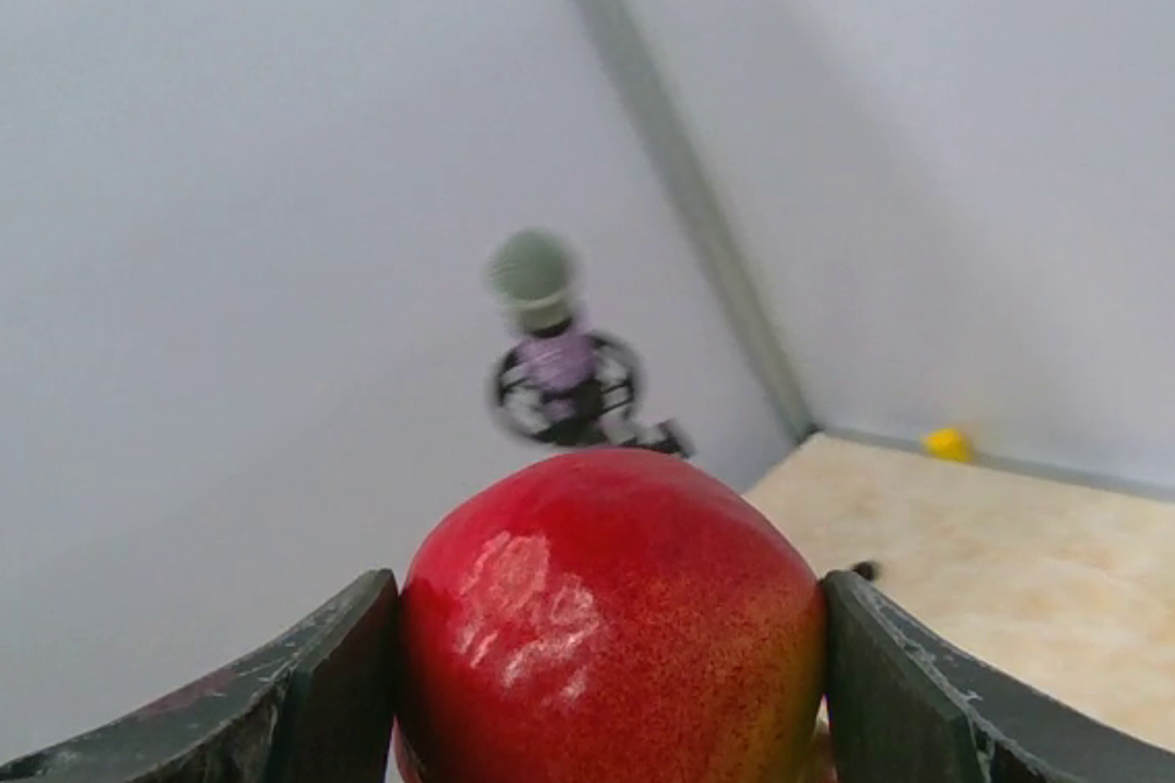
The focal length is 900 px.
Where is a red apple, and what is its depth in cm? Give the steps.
Location: (614, 607)
Edges: (400, 702), (822, 678)
Span in the image = √((822 − 400)² + (702 − 678)²) = 423 px
True span ≈ 5.9 cm
Depth = focal length × true span ÷ span in the image = 900 × 5.9 ÷ 423 = 12.6 cm
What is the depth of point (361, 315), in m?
0.717
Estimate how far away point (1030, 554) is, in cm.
61.1
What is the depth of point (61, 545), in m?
0.638
